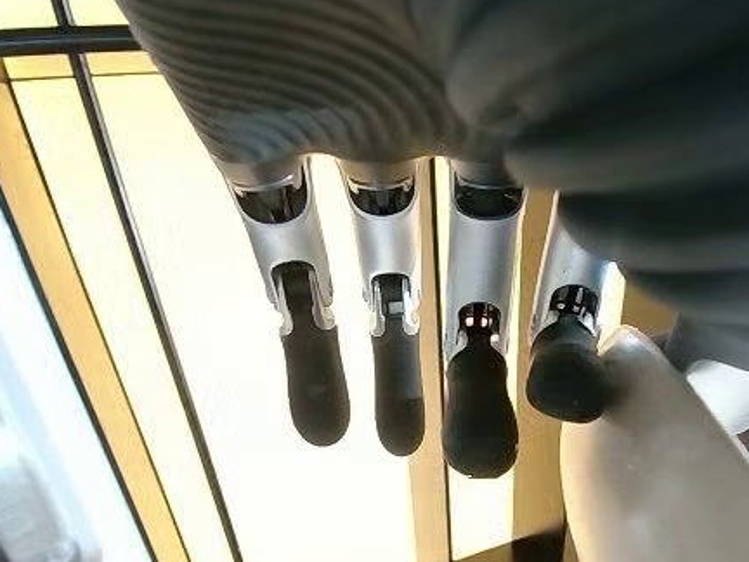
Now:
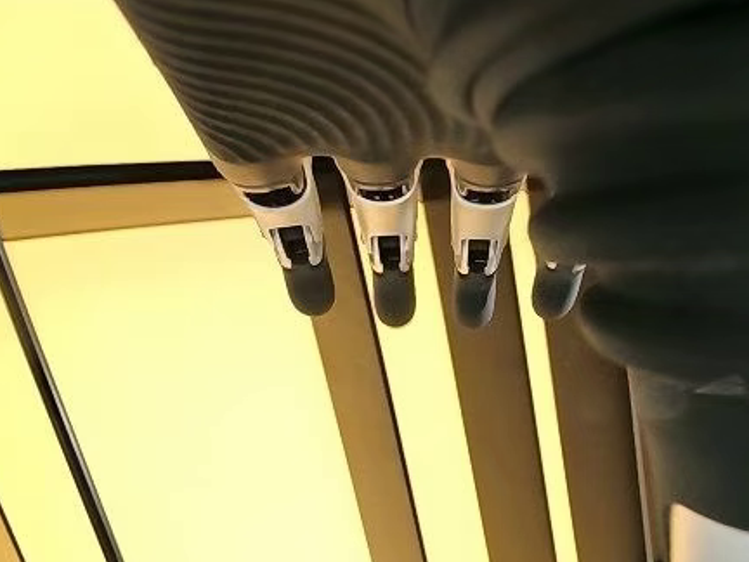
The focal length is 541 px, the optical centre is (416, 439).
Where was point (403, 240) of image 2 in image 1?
moved
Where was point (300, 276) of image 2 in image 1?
moved
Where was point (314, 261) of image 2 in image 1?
moved
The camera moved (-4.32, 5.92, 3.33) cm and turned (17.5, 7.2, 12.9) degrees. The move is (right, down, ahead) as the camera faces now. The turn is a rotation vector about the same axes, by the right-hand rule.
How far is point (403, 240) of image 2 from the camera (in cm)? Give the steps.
In image 1: it moved, so can't triangulate
Estimated depth ≈ 16.4 cm
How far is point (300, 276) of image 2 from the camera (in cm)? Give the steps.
In image 1: it moved, so can't triangulate
Estimated depth ≈ 16.0 cm
